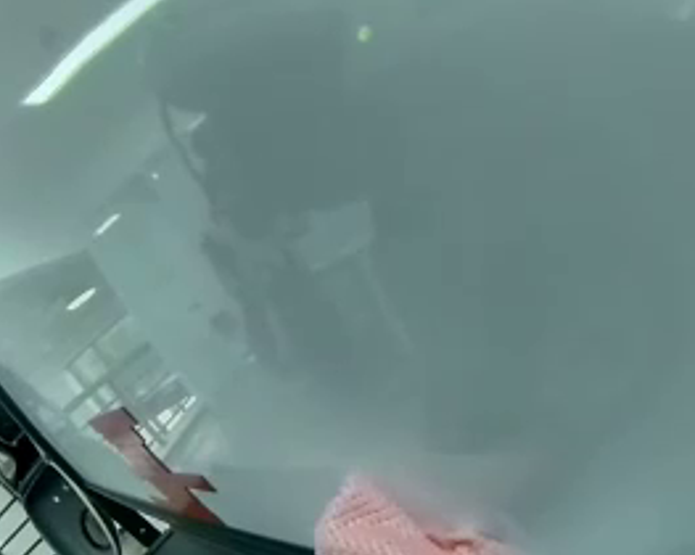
(1) The surface at column 408, row 326 is how far from the camera? Roughly is fine.
Solution: 7 cm
(2) Please determine whether the surface at column 278, row 373 is closer to the camera than the surface at column 680, row 508. True or false?
Solution: false
(3) Is the camera closer to the surface at column 191, row 434 than to the surface at column 178, row 194? True or false?
Solution: false
(4) Given 3 cm, is the surface at column 529, row 503 nearer the camera than that? True or false?
Solution: false
(5) What is the depth value of the surface at column 416, row 397? Roughly is fine.
Solution: 7 cm
